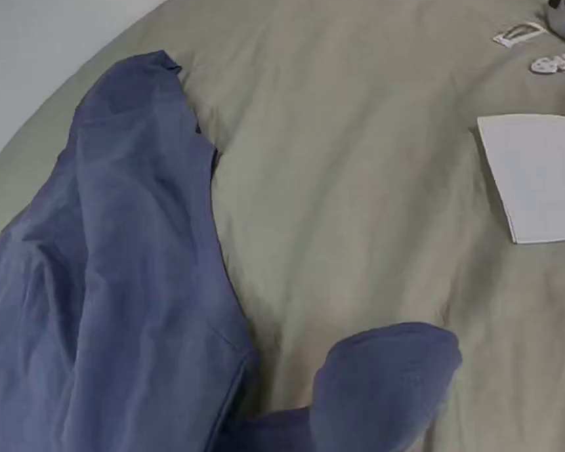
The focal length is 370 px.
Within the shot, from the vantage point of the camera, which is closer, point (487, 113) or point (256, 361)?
point (256, 361)

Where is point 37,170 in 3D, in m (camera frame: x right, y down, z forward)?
(-0.414, -0.116, 0.557)

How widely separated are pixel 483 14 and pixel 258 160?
249 mm

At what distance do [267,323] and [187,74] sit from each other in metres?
0.363

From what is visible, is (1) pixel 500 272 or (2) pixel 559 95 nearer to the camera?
(1) pixel 500 272

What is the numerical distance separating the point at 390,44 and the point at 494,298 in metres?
0.245

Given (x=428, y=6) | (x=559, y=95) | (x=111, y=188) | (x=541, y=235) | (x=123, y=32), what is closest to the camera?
(x=541, y=235)

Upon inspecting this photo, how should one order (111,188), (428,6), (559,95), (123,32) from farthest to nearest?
(123,32), (428,6), (111,188), (559,95)

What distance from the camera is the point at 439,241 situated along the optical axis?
17.6 centimetres

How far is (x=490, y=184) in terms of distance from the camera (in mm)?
181

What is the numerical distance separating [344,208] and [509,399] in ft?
0.441

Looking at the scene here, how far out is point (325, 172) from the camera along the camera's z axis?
9.32 inches

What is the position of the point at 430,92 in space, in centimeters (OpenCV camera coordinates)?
(9.9, -9.8, 24.2)

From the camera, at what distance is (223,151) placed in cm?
29.9

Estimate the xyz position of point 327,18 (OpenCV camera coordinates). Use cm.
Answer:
(4.0, -23.3, 37.9)

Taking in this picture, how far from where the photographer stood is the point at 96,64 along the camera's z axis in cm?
80.7

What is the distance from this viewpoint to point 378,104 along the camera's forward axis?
25.5 cm

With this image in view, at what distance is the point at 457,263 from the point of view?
0.165 meters

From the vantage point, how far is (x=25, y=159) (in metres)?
0.672

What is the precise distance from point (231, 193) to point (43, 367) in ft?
0.666

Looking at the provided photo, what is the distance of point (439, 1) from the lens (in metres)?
0.323

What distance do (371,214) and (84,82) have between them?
805mm

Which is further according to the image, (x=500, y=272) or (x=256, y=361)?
(x=256, y=361)
